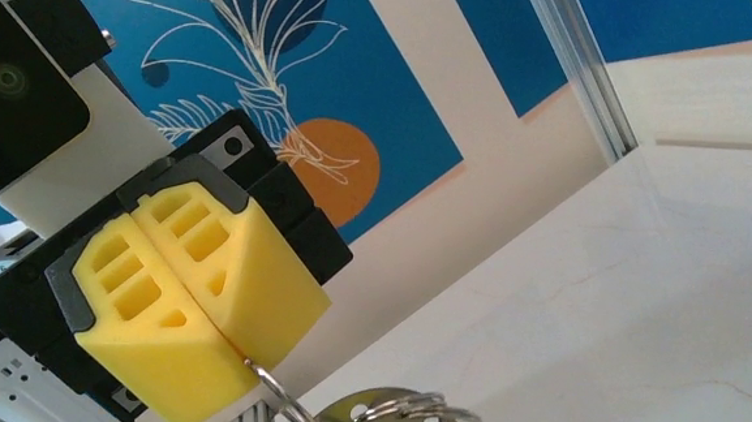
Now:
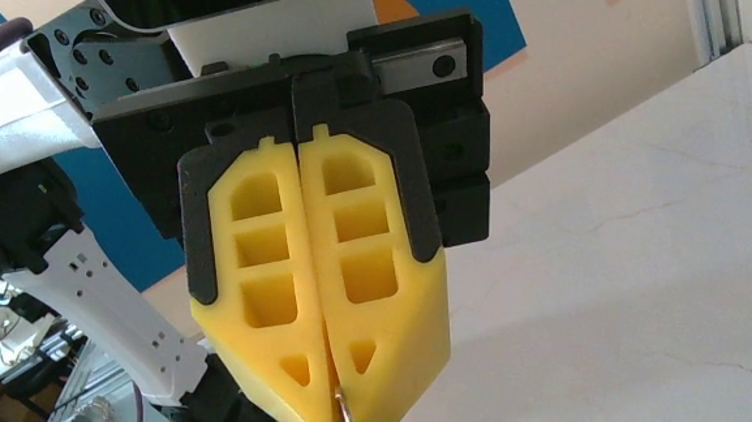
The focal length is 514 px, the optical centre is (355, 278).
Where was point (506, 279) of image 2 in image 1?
[481, 354]
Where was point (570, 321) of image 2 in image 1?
[549, 376]
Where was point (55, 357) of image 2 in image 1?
out of view
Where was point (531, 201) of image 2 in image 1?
[490, 286]
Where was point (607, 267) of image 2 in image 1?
[573, 325]
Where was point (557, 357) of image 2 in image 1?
[545, 410]
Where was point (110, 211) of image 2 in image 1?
hidden
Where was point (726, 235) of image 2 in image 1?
[668, 280]
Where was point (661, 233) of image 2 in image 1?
[613, 289]
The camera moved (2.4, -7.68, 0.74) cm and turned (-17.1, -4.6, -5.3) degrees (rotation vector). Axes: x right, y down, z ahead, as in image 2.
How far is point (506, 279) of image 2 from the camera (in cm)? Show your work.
Match in image 1: (481, 354)
Lens distortion: small
Without the rotation = (481, 354) rotated by (17.1, 4.6, 5.3) degrees = (525, 213)
Shift in y = 213 - 279 = -66 px
Pixels from centre = 213 - 278 = -65 px
Depth = (focal length * move down - pixels from centre * move ahead) / shift = (514 * (-7.68) - (-65) * 0.74) / (-66) = (-3947.52 - (-48.1)) / (-66) = -3899.42 / (-66) = 59.1 cm
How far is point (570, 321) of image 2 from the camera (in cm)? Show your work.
Match in image 1: (549, 376)
Lens distortion: small
Without the rotation = (549, 376) rotated by (17.1, 4.6, 5.3) degrees = (591, 242)
Shift in y = 242 - 321 = -79 px
Pixels from centre = 242 - 278 = -36 px
Depth = (focal length * move down - pixels from centre * move ahead) / shift = (514 * (-7.68) - (-36) * 0.74) / (-79) = (-3947.52 - (-26.64)) / (-79) = -3920.88 / (-79) = 49.6 cm
